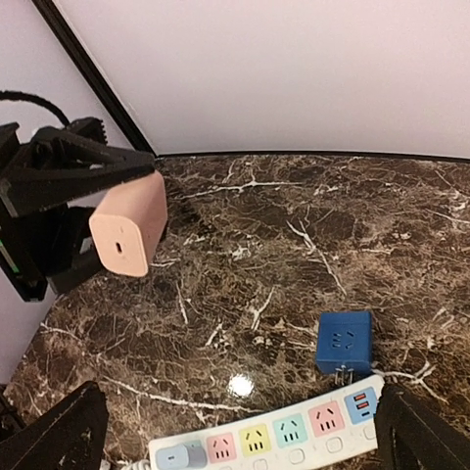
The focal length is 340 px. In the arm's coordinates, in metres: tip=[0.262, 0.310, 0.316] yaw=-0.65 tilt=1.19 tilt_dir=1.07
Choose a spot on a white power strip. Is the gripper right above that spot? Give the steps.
White power strip: at (325, 430)
Where the gripper would land: (339, 450)
Error right in the picture ≈ -0.013 m
Error up in the picture ≈ 0.025 m
Picture right, in the arm's axes = (cos(yaw), sin(yaw)) = (cos(-0.65), sin(-0.65)) = (0.796, -0.605)
Picture up, in the arm's axes = (-sin(yaw), cos(yaw)) = (0.605, 0.796)
Move = error right × picture right + error up × picture up = -0.013 × (0.796, -0.605) + 0.025 × (0.605, 0.796) = (0.005, 0.028) m
Goal = tip + move = (0.262, 0.310) + (0.005, 0.028) = (0.267, 0.338) m
Length of the move = √(0.005² + 0.028²) = 0.028 m
Lined up (within 0.02 m)? 0.028 ≥ 0.02, so no
